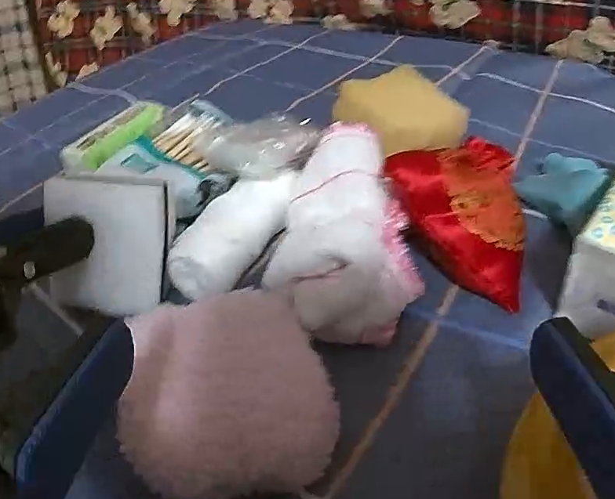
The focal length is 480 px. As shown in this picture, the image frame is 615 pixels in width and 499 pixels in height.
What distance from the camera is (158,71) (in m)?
0.454

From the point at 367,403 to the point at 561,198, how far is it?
0.146m

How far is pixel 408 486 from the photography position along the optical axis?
0.142 m

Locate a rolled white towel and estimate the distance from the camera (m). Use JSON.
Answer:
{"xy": [341, 238], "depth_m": 0.166}

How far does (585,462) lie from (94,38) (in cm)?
93.1

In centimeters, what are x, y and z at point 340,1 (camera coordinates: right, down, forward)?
(3.7, -28.9, 51.0)

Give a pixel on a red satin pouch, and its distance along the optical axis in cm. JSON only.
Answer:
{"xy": [471, 218], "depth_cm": 19.2}

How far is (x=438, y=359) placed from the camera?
18.0 cm

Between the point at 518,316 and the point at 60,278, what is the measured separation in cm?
20.0

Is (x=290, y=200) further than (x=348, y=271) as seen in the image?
Yes

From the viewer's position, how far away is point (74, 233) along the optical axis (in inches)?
6.95

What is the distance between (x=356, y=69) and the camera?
1.399 feet

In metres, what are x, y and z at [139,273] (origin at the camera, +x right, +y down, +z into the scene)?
(-0.070, 0.011, 0.193)

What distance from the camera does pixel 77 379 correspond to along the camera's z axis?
0.277 feet

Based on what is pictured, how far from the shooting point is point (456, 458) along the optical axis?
14.7 centimetres

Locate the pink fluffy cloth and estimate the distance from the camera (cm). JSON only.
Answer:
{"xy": [227, 414], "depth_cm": 13.2}

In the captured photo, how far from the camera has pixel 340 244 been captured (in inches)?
6.48

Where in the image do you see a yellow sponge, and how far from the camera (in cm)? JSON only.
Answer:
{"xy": [400, 105], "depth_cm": 25.9}

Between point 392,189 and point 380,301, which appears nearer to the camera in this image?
point 380,301

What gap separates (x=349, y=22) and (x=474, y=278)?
0.438 m

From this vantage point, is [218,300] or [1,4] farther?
[1,4]
